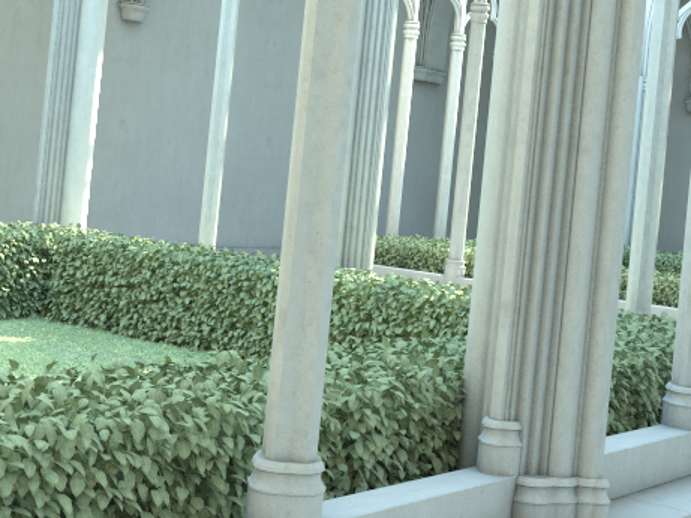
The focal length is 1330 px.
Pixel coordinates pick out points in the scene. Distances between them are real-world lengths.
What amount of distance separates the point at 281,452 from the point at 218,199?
350 inches

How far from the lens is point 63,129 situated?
46.6ft

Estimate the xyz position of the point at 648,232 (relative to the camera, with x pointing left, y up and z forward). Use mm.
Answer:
(-2352, 205, 10295)

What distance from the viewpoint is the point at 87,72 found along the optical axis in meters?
14.1

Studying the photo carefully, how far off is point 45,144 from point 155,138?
7069mm

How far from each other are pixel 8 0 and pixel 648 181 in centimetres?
1136

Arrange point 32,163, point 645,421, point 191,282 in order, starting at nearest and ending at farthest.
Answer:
point 645,421
point 191,282
point 32,163

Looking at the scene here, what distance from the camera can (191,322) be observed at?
39.1 feet

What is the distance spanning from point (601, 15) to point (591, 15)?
0.04 metres

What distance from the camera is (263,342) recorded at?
36.7 feet

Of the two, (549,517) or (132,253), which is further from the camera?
(132,253)

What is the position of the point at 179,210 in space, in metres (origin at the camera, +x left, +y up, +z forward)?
(2.72, 0.80, 21.82)

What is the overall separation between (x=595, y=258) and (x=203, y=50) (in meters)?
17.0

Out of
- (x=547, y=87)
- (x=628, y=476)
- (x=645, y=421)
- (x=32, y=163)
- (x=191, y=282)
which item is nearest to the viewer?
(x=547, y=87)

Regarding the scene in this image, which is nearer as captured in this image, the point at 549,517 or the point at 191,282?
the point at 549,517

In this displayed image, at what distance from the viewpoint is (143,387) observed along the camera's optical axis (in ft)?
15.8

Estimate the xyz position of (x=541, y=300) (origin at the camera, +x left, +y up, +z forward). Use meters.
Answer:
(-0.81, -0.17, 5.46)

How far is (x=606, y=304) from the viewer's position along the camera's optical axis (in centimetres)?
549

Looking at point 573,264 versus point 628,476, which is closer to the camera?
point 573,264

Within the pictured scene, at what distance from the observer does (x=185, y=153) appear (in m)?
21.8

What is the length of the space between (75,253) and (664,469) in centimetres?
737

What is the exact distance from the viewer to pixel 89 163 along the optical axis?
46.8 feet

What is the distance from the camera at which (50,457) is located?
4066mm
